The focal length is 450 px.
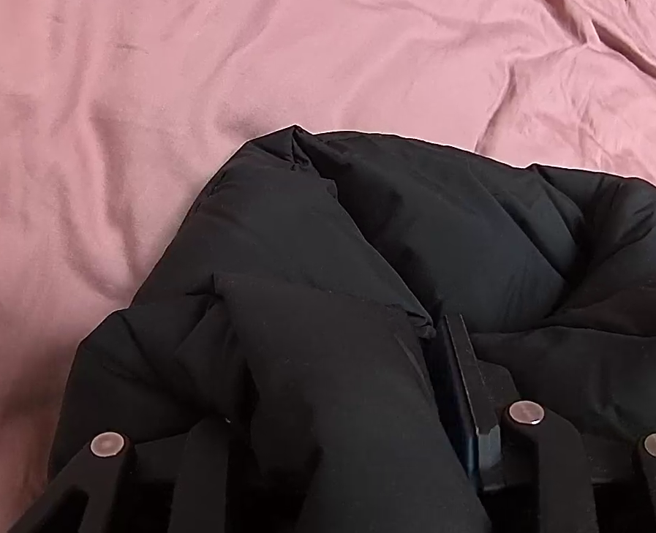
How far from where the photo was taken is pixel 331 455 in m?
0.068

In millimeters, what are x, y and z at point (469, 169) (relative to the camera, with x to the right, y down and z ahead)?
(56, -38, 170)

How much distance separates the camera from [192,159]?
161 mm

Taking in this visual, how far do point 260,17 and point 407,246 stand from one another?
4.65 inches

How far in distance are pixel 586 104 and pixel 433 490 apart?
0.269 m

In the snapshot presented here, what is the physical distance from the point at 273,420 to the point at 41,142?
13.4cm

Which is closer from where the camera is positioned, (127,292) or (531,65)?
(127,292)

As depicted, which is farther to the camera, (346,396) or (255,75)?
(255,75)

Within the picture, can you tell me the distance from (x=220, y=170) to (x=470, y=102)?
0.441 feet

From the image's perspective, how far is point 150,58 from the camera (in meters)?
0.156

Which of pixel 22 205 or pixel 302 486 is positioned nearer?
pixel 302 486

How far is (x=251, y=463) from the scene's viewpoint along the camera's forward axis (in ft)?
0.261

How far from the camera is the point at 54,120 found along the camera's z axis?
14.1 centimetres

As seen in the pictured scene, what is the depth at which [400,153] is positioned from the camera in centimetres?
16.8

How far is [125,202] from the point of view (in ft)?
0.501

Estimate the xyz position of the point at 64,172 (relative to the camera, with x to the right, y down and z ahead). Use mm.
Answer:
(-98, -31, 143)

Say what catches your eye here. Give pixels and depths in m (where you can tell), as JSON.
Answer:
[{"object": "black padded jacket", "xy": [520, 255]}, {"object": "wrinkled pink sheet", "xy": [154, 6], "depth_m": 0.155}]

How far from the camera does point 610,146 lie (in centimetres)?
24.6
